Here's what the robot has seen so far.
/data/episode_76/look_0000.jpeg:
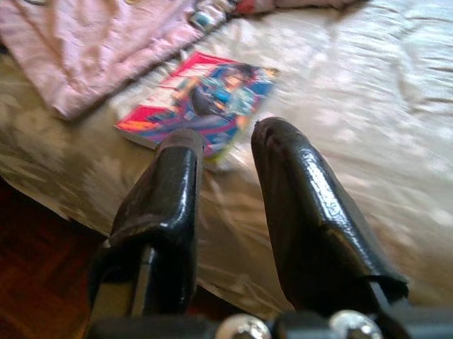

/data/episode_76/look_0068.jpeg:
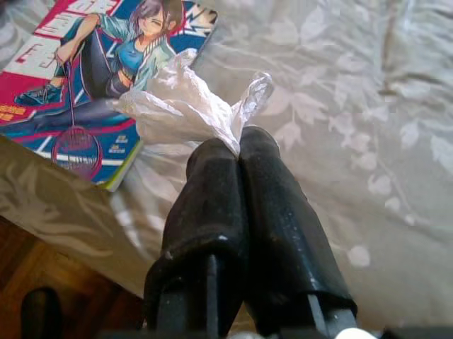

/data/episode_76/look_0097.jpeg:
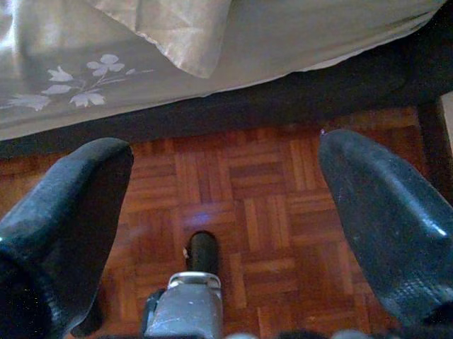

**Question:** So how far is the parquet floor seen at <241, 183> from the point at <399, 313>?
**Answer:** Around 616 millimetres.

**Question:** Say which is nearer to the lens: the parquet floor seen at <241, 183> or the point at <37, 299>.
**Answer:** The closer one is the point at <37, 299>.

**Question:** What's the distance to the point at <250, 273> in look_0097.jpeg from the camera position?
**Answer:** Approximately 668 millimetres.

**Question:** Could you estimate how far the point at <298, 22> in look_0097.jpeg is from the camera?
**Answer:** Somewhere near 303 millimetres.

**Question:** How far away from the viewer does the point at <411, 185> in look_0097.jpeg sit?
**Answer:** About 63 millimetres from the camera.

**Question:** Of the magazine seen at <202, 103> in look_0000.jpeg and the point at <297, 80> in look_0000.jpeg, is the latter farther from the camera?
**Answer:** Yes

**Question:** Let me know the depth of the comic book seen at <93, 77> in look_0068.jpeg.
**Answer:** Looks like 261 millimetres.

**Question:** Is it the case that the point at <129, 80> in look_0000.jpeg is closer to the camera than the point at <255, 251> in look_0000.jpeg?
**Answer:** No

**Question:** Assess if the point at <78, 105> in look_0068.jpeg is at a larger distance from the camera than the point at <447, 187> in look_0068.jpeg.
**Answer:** No

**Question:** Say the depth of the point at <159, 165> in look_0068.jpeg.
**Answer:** Maybe 263 millimetres.

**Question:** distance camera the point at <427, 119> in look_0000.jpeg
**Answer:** 385 millimetres or so.

